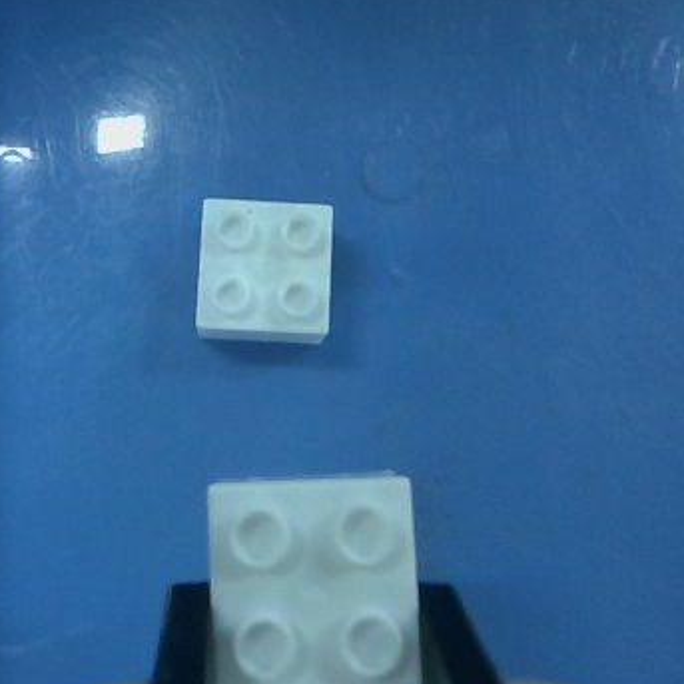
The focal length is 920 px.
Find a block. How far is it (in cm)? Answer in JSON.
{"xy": [312, 557], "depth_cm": 14.2}
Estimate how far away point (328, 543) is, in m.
0.142
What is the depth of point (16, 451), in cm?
23.2
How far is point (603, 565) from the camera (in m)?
0.230
